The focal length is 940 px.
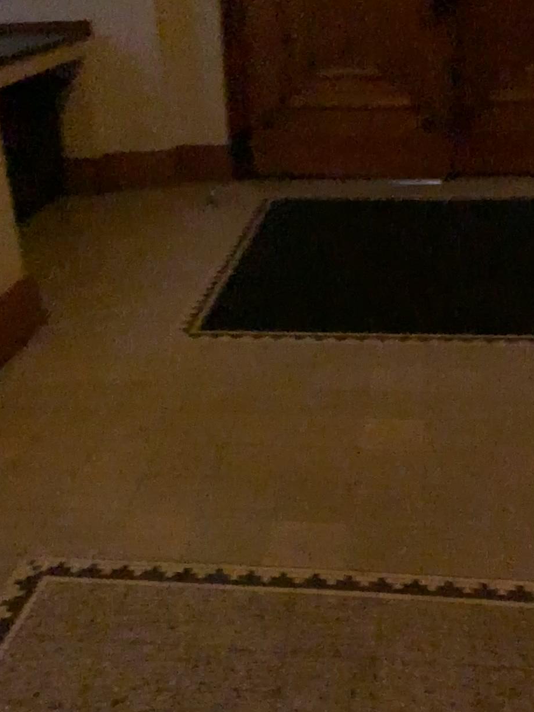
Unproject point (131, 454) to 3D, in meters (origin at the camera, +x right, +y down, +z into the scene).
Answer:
(-0.41, 0.30, 2.80)

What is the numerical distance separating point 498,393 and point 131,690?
5.49 ft

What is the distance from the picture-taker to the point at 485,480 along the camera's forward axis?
2.56m

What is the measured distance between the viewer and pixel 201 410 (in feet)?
9.99

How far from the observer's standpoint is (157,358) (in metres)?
3.45

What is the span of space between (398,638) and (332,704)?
244 mm

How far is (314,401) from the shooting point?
10.1 ft

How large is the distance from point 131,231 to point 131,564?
2924mm

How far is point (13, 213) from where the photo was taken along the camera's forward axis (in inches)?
193

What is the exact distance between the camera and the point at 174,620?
6.85 feet

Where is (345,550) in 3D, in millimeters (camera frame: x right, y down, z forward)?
(195, 484, 2301)

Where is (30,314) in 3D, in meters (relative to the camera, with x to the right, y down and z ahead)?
(-0.93, -0.16, 3.70)

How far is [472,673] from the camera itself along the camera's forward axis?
6.17 ft

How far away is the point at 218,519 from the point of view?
2460mm

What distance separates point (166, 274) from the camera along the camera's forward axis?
14.1 ft
